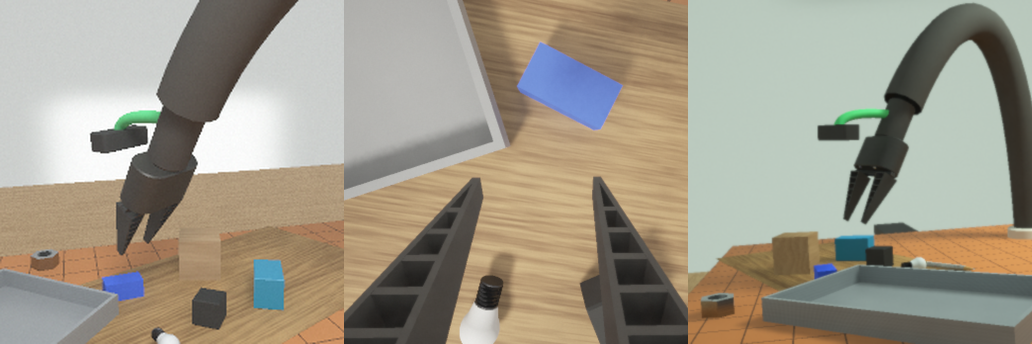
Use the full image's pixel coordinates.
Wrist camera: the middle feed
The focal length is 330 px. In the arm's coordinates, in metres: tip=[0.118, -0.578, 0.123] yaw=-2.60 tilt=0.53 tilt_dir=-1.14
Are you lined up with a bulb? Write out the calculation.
Bulb: pixel (482, 315)
Going straight down, the gripper lands at: (540, 166)
Error right in the image ≈ -0.032 m
Error up in the image ≈ -0.082 m
Image right, in the arm's axes = (cos(yaw), sin(yaw)) = (cos(-2.60), sin(-2.60)) = (-0.857, -0.516)
Image up, in the arm's axes = (-sin(yaw), cos(yaw)) = (0.516, -0.857)
Move = error right × image right + error up × image up = -0.032 × (-0.857, -0.516) + (-0.082) × (0.516, -0.857) = (-0.015, 0.087) m
Goal = tip + move = (0.118, -0.578) + (-0.015, 0.087) = (0.103, -0.491) m
Length of the move = √((-0.015)² + 0.087²) = 0.088 m
Lined up (within 0.02 m)? 0.088 ≥ 0.02, so no
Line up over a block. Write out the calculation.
Block: pixel (568, 87)
Going straight down, the gripper lands at: (540, 166)
Error right in the image ≈ 0.017 m
Error up in the image ≈ 0.045 m
Image right, in the arm's axes = (cos(yaw), sin(yaw)) = (cos(-2.60), sin(-2.60)) = (-0.857, -0.516)
Image up, in the arm's axes = (-sin(yaw), cos(yaw)) = (0.516, -0.857)
Move = error right × image right + error up × image up = 0.017 × (-0.857, -0.516) + 0.045 × (0.516, -0.857) = (0.009, -0.047) m
Goal = tip + move = (0.118, -0.578) + (0.009, -0.047) = (0.127, -0.625) m
Length of the move = √(0.009² + (-0.047)²) = 0.048 m
Already lined up (within 0.02 m)? 0.048 ≥ 0.02, so no
